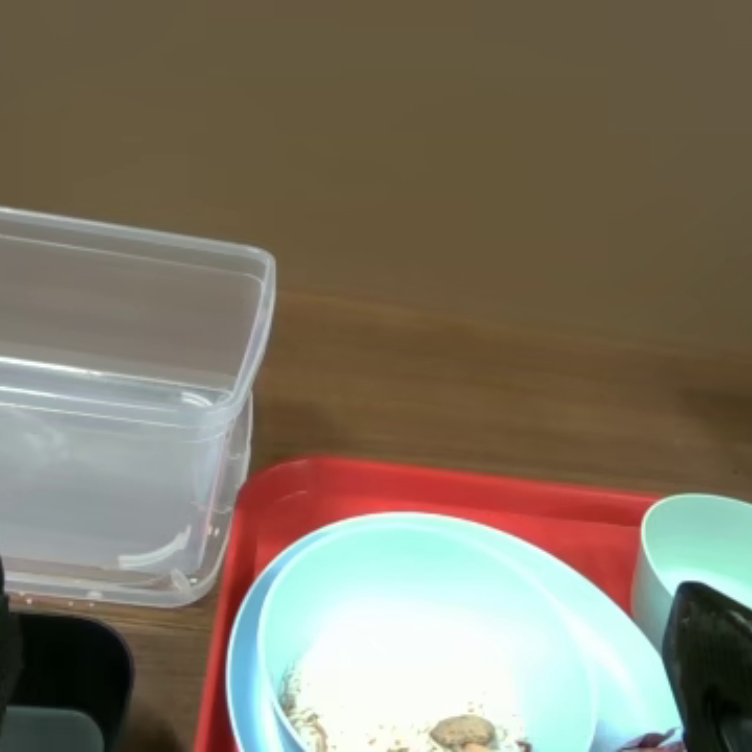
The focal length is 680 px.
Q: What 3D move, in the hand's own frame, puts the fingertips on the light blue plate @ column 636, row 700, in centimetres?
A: You'd move 12.4 centimetres to the right, 17.2 centimetres down and 12.3 centimetres forward.
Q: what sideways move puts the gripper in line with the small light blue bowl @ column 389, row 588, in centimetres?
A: Roughly 2.2 centimetres to the right.
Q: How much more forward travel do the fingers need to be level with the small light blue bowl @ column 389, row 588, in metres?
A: 0.157 metres or so.
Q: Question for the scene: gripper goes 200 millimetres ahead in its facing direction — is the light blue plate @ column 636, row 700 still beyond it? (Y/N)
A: N.
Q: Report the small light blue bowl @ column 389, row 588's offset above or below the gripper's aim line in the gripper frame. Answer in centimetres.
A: Go 14.2 centimetres down.
